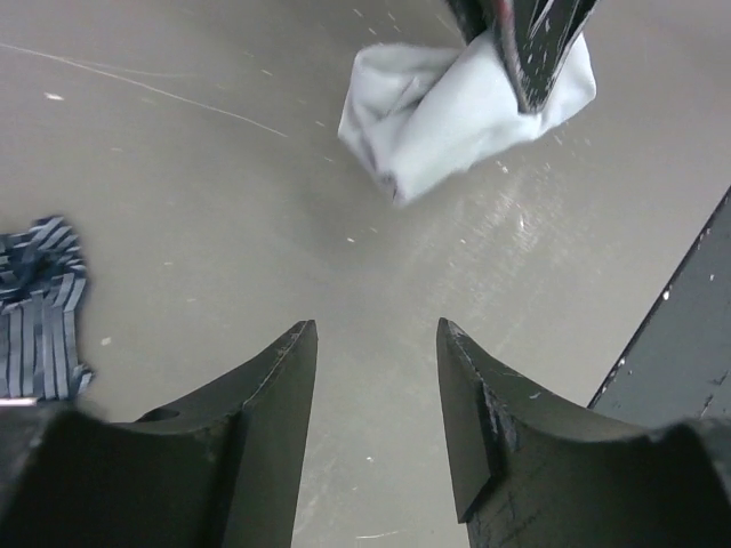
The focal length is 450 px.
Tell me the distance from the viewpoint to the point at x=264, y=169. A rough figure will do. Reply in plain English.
Estimated at 11 inches.
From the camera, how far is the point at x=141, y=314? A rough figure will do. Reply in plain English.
The camera is 11 inches from the point at x=141, y=314.
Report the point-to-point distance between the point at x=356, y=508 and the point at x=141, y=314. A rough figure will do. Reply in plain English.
It comes to 7 inches.
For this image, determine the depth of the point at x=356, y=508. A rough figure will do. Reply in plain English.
Looks like 11 inches.
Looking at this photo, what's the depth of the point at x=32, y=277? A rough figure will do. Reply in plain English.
It's roughly 10 inches from the lens.
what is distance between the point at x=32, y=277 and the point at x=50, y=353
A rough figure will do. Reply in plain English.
roughly 2 inches
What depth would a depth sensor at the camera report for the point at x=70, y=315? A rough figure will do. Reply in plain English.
Roughly 11 inches from the viewpoint.
